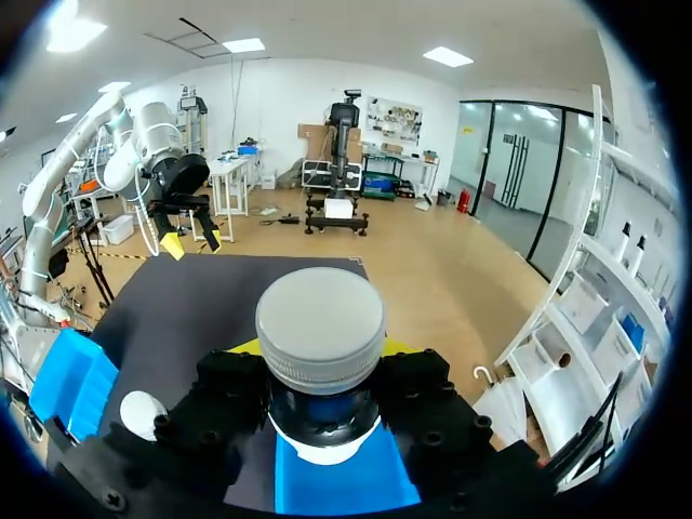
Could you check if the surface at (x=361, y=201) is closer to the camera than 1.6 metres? no
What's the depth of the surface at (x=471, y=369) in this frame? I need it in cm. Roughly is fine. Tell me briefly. The camera sees the surface at (x=471, y=369) at a depth of 112 centimetres.
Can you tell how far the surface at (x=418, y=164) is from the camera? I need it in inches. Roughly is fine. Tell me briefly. Seen from the camera, the surface at (x=418, y=164) lies at a depth of 157 inches.
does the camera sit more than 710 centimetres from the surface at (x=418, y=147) no
